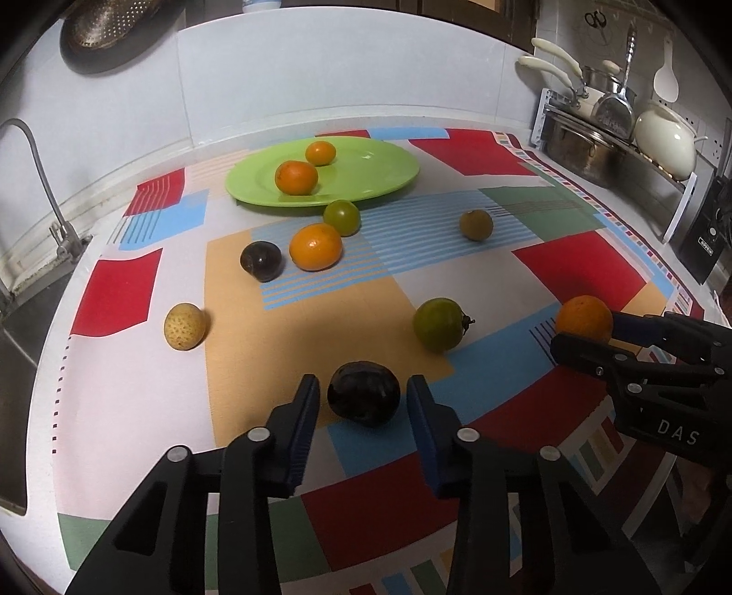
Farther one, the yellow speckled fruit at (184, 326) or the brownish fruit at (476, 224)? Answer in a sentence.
Of the yellow speckled fruit at (184, 326) and the brownish fruit at (476, 224), the more remote from the camera is the brownish fruit.
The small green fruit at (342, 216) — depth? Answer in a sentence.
Measured from the camera, the small green fruit at (342, 216) is 20.0 cm away.
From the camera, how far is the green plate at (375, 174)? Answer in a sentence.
The green plate at (375, 174) lies at roughly 28.3 cm from the camera.
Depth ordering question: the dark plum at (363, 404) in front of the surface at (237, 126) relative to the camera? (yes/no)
Yes
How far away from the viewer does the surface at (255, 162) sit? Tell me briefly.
The depth of the surface at (255, 162) is 29.6 cm.
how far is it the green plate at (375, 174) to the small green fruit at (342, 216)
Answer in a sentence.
The actual distance between the green plate at (375, 174) and the small green fruit at (342, 216) is close to 11.9 cm.
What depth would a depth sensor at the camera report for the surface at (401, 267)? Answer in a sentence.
Along the camera's viewing axis, the surface at (401, 267) is 19.0 cm out.
